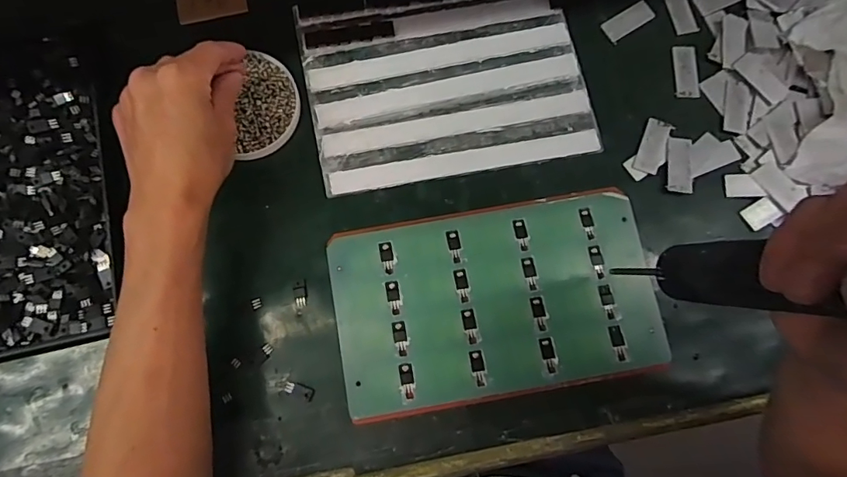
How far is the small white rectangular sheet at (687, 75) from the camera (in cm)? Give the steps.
Edges: (683, 46), (688, 98)
Physical size ≈ 4.8 cm
Size in pixels = sqrt((688 - 683)^2 + (98 - 46)^2) = 52 px
Focal length ≈ 470 px
Distance from the camera = focal length * physical size / size in pixels = 470 * 4.8 / 52 = 43.4 cm
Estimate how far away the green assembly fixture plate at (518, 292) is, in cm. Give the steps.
Edges: (337, 335), (652, 281)
Physical size ≈ 26.0 cm
Size in pixels = sqrt((652 - 337)^2 + (335 - 281)^2) = 320 px
Distance from the camera = focal length * physical size / size in pixels = 470 * 26.0 / 320 = 38.2 cm
